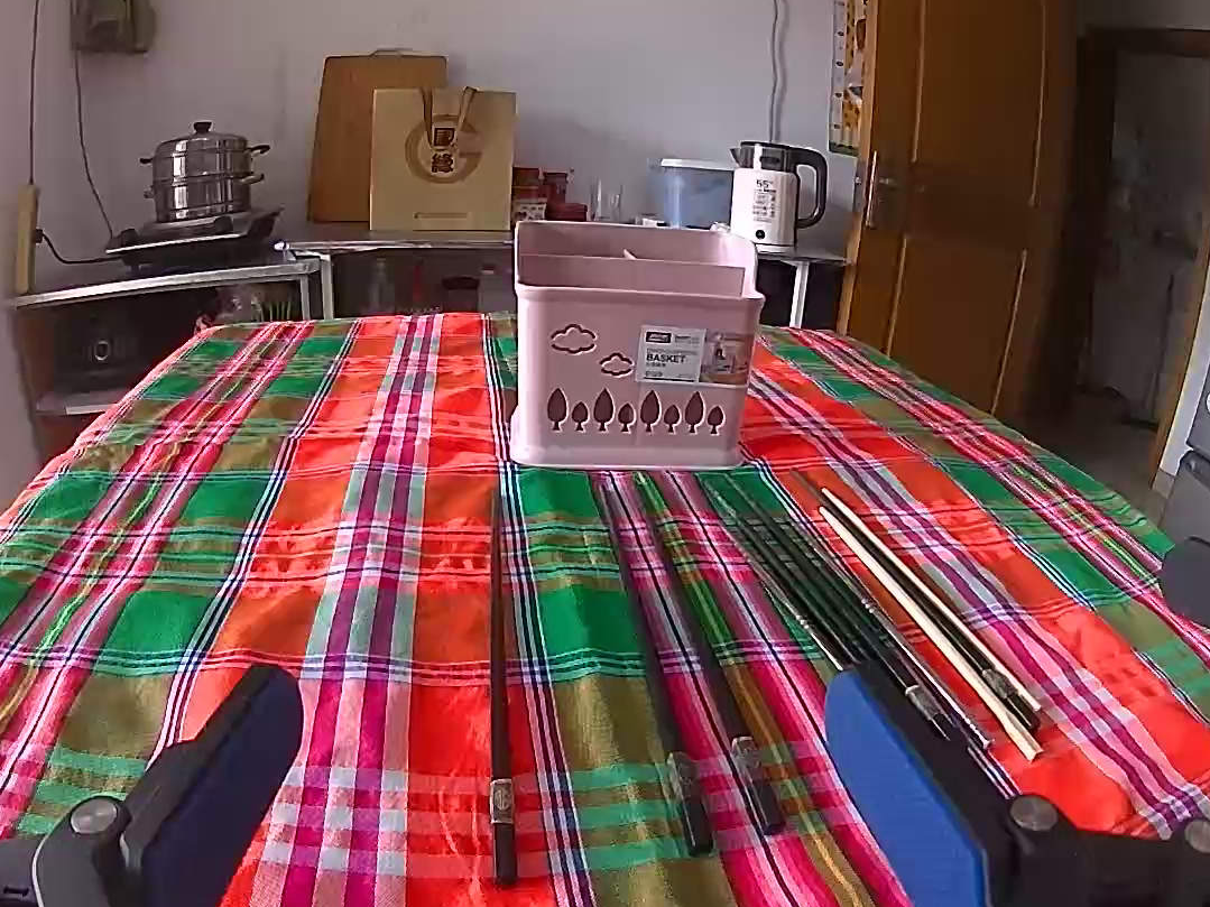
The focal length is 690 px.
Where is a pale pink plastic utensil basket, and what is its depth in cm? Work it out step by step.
Position in the image: (634, 354)
Edge pixels: (519, 344), (754, 348)
Span in the image = sqrt((754 - 519)^2 + (348 - 344)^2) = 235 px
Real span ≈ 14.1 cm
Depth = focal length * real span / span in the image = 690 * 14.1 / 235 = 41.4 cm
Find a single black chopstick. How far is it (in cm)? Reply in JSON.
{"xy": [499, 716], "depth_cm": 23.5}
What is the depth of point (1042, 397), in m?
2.735
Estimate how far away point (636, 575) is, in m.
0.320
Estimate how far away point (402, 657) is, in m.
0.259
